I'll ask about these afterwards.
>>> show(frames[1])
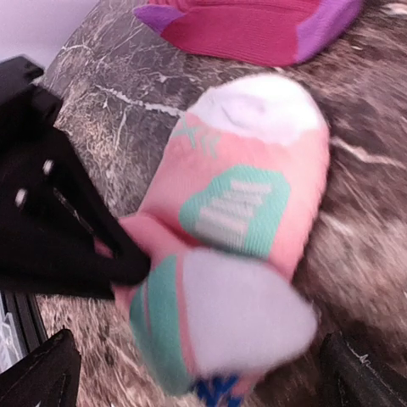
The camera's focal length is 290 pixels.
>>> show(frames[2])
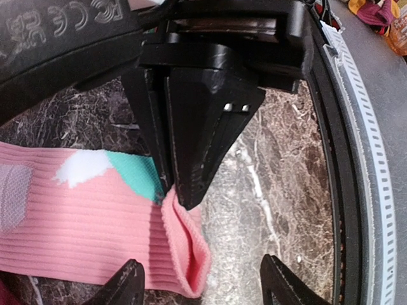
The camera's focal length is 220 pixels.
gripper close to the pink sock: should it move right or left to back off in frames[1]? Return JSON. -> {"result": "left"}
